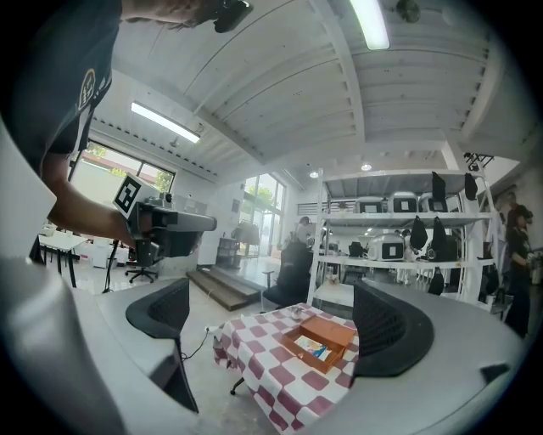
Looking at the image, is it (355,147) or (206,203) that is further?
(206,203)

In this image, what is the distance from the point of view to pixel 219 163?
9.941 ft

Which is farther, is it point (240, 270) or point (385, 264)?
point (240, 270)

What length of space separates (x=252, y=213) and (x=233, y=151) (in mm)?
2789

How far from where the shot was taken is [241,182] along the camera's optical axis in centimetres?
459.5

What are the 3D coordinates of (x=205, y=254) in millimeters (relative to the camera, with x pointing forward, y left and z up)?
(3064, 1679, -951)

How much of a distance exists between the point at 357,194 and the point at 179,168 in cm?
401.8

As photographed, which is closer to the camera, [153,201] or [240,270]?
[153,201]

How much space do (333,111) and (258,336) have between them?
2.379 m

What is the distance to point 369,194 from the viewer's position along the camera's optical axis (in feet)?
4.673

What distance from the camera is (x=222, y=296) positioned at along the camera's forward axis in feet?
6.124

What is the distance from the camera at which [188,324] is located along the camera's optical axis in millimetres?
1097

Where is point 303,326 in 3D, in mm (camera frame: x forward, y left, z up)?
(500, -158, -525)

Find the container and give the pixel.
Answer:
(320,342)

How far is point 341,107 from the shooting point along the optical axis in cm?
125.8

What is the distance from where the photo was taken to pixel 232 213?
4.218 meters

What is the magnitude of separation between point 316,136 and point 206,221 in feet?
7.645

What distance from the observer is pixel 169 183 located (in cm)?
287.2
